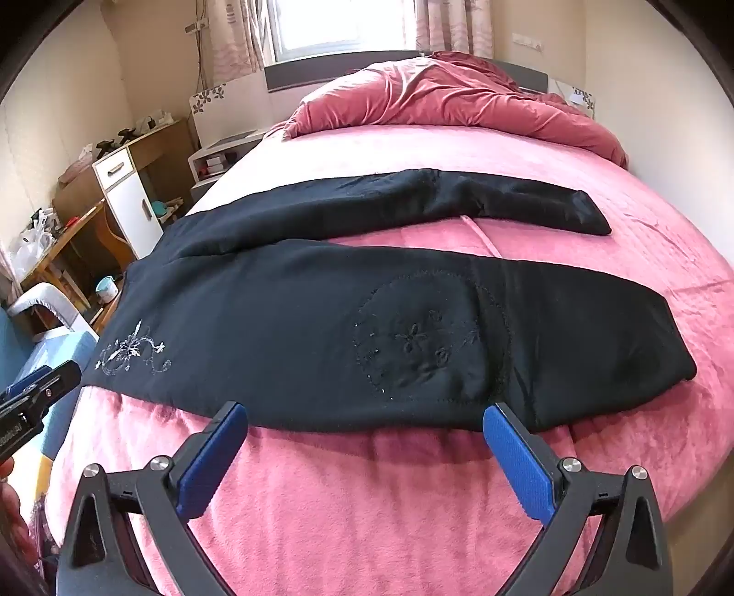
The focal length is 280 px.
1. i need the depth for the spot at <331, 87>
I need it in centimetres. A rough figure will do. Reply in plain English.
Along the camera's viewing axis, the spot at <331, 87> is 85 cm out.
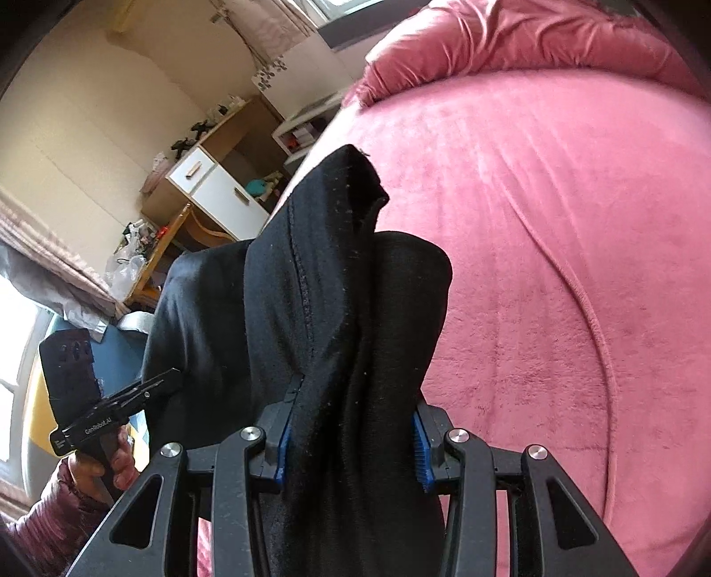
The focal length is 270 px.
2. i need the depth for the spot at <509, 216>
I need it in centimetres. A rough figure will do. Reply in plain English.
Along the camera's viewing axis, the spot at <509, 216> is 25 cm out.
